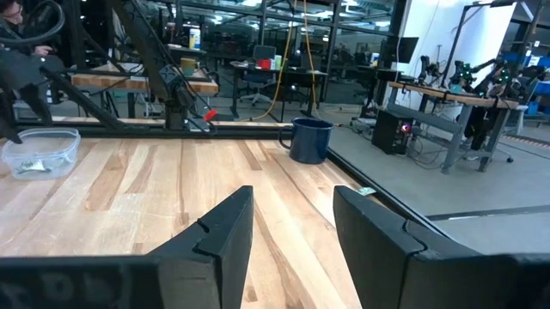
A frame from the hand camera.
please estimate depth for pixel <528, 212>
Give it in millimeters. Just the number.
2301
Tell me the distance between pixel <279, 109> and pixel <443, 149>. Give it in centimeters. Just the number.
232.6
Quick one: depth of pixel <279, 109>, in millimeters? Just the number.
4414
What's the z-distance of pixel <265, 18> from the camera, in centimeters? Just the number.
403.2
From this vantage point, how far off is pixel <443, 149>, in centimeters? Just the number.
342.9
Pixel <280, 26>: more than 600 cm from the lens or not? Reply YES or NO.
NO
